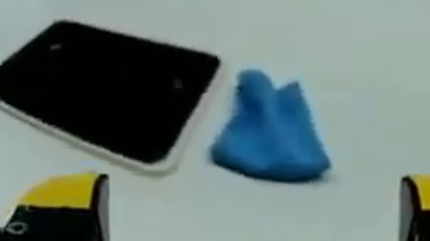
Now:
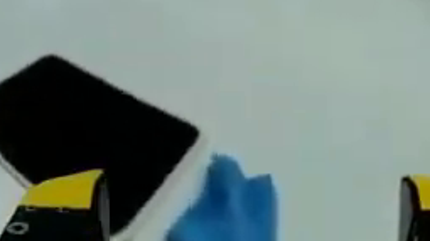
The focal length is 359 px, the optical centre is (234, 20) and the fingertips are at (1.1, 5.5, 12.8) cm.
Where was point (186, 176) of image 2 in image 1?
[216, 98]
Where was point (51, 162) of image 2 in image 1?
[79, 112]
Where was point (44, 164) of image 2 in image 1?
[73, 114]
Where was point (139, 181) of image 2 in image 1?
[169, 114]
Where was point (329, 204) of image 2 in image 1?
[358, 106]
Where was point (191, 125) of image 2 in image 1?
[210, 55]
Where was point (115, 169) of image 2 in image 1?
[144, 107]
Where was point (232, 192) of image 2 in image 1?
[265, 101]
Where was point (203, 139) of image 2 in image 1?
[225, 65]
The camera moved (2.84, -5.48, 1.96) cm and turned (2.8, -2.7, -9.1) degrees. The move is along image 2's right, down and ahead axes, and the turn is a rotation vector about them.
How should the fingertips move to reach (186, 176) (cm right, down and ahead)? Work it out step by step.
Same point in image 1: (216, 98)
Lens distortion: too large to triangulate
Depth by eye ≈ 30.1 cm
Right of the camera ≈ -4.4 cm
Down from the camera ≈ 14.1 cm
Offset = (right, down, depth) - fingertips = (-4.4, 14.1, 30.1) - (1.1, 5.5, 12.8) = (-5.5, 8.6, 17.3) cm
Between the fingers? no
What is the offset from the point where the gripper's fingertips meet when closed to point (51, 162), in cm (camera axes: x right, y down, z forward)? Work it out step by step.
Same point in image 1: (79, 112)
Lens distortion: too large to triangulate
Depth by eye ≈ 27.1 cm
Right of the camera ≈ -16.3 cm
Down from the camera ≈ 12.7 cm
Offset = (right, down, depth) - fingertips = (-16.3, 12.7, 27.1) - (1.1, 5.5, 12.8) = (-17.4, 7.2, 14.3) cm
Between the fingers? no
